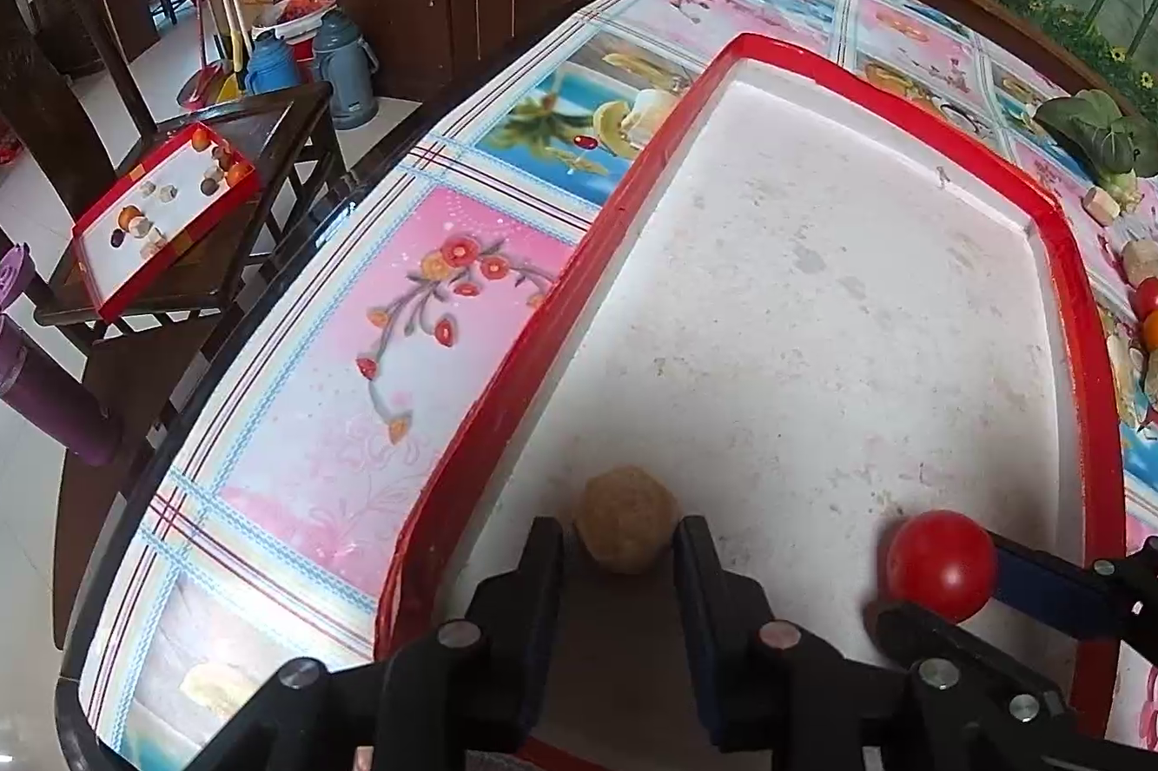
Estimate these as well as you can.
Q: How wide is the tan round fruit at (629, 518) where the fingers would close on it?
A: Around 2.2 cm
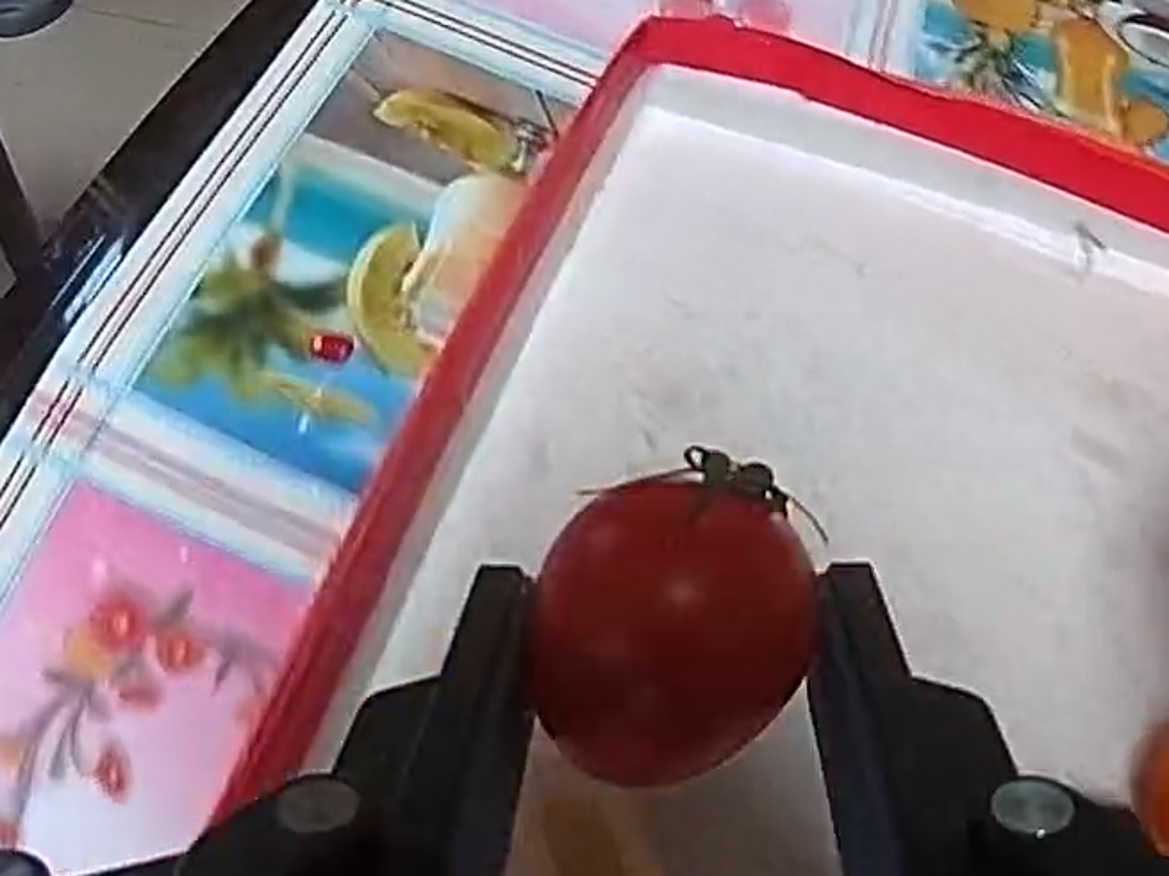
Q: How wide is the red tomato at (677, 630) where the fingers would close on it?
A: Around 2.8 cm
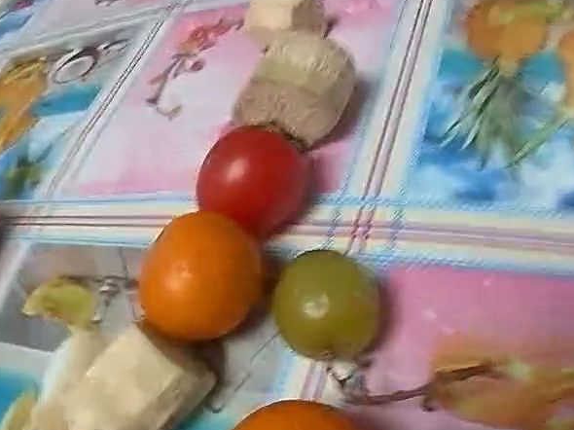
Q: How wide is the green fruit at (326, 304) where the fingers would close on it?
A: Around 2.7 cm
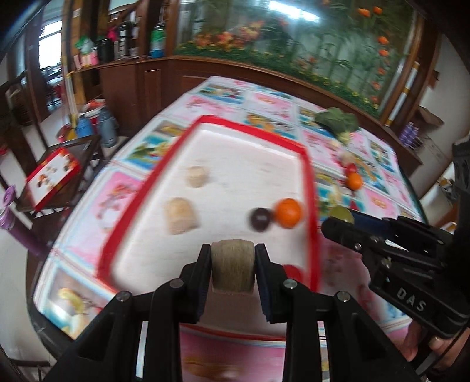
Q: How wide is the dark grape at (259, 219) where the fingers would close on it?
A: Around 2.7 cm
